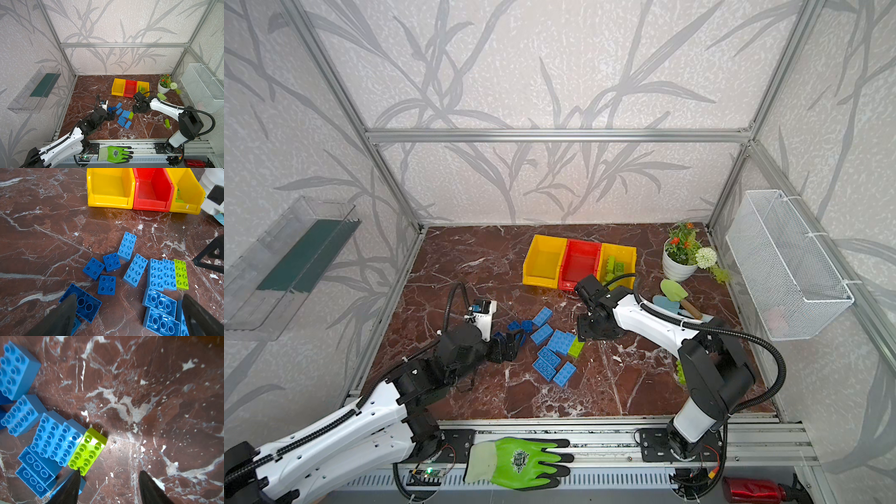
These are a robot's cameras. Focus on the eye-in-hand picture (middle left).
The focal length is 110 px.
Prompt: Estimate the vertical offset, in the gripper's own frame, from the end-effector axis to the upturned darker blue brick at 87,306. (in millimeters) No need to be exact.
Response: down by 99 mm

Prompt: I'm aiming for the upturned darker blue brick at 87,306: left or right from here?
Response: left

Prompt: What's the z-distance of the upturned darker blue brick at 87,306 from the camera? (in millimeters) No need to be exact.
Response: 194 mm

